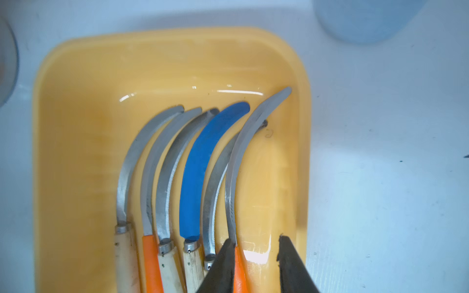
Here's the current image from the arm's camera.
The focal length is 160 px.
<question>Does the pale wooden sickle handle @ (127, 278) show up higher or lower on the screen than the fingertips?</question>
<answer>In the frame, the pale wooden sickle handle @ (127, 278) appears lower than the fingertips.</answer>
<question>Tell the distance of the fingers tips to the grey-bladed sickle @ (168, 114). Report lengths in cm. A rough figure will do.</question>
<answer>The grey-bladed sickle @ (168, 114) is 15 centimeters away.</answer>
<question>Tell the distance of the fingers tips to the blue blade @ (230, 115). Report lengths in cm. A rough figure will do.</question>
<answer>The blue blade @ (230, 115) is 12 centimeters away.</answer>
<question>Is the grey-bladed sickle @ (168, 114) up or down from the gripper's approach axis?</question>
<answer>To aim directly at the grey-bladed sickle @ (168, 114), the end effector must shift, in its own frame, up.</answer>
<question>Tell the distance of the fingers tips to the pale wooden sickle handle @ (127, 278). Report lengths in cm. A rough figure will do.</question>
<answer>The pale wooden sickle handle @ (127, 278) is 19 centimeters away.</answer>
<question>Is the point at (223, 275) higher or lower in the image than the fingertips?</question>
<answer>In the image, the point at (223, 275) appears lower than the fingertips.</answer>
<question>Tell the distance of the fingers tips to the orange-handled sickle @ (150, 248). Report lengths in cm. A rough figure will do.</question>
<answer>The orange-handled sickle @ (150, 248) is 16 centimeters away.</answer>
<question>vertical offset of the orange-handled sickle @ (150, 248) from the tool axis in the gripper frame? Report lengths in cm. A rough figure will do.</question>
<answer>The up/down move of the end effector in its own frame that lines it up with the orange-handled sickle @ (150, 248) is 10 centimeters down.</answer>
